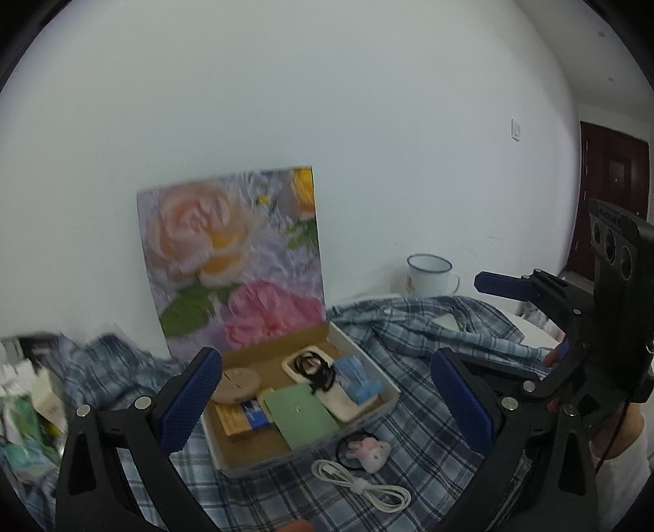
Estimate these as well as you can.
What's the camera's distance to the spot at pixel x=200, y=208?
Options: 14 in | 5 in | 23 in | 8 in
14 in
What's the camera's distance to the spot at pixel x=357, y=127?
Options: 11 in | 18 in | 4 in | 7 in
18 in
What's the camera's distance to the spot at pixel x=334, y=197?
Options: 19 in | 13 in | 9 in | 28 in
19 in
